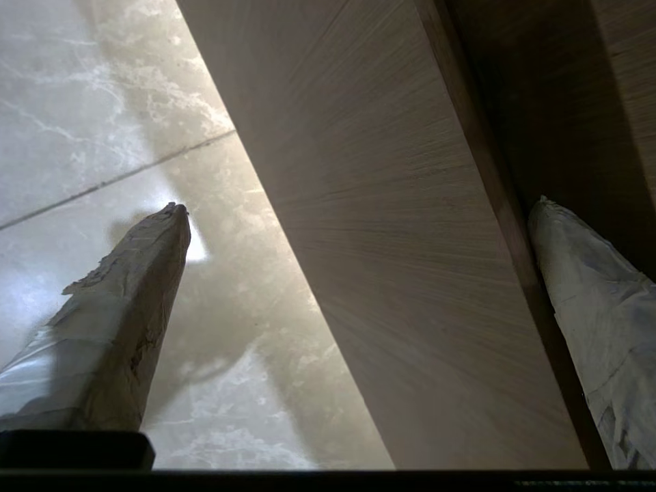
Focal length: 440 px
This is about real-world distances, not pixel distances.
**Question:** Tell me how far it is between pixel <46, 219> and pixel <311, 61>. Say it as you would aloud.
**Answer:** four hundred sixty-one millimetres

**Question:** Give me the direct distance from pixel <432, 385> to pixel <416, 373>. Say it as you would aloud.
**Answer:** fourteen millimetres

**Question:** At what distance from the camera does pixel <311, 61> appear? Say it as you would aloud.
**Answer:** one hundred fifty millimetres

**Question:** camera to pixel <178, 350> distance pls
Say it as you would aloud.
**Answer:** five hundred thirty-six millimetres

